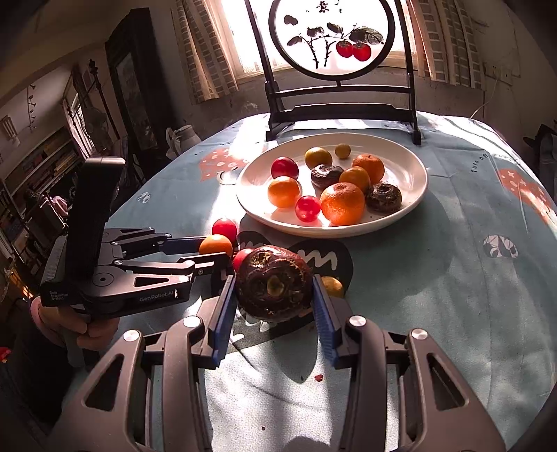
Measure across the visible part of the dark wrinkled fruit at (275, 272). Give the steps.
Real size ≈ 4.1 cm
Opposite edges: (268, 320), (280, 247)
Size in the image = √((280 − 268)² + (320 − 247)²) = 74 px
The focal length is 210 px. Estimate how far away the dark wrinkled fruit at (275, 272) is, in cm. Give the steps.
Depth = focal length × real size ÷ size in the image = 210 × 4.1 ÷ 74 = 11.6 cm
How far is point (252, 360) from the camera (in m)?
0.143
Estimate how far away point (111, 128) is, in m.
1.528
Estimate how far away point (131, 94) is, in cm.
116.4
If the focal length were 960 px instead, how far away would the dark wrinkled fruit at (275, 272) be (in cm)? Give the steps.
Depth = focal length × real size ÷ size in the image = 960 × 4.1 ÷ 74 = 53.2 cm
